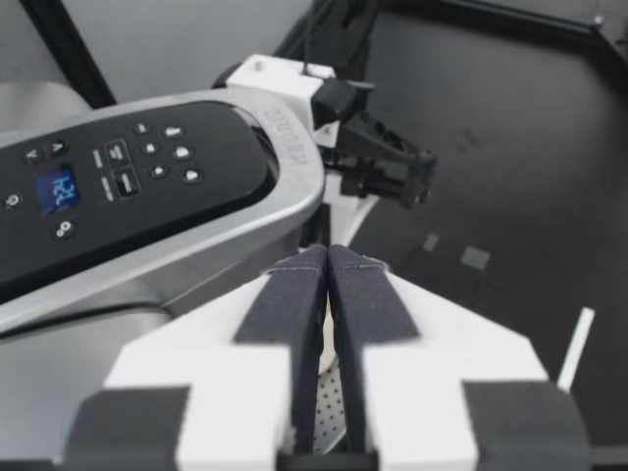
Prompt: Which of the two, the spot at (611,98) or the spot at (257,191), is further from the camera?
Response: the spot at (611,98)

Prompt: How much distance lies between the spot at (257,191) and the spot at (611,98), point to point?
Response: 50.2 cm

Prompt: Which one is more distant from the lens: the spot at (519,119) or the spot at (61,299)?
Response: the spot at (519,119)

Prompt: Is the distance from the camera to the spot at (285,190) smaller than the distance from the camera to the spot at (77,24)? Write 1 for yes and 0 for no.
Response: 1

